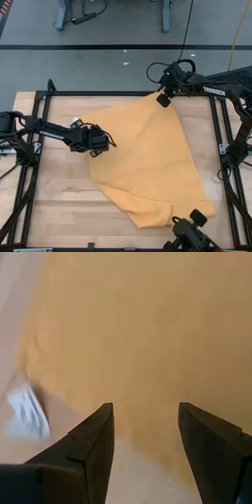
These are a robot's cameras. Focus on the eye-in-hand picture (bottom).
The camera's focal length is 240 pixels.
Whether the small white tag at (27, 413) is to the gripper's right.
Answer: nope
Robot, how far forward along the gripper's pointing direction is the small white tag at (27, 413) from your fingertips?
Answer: 6.2 cm
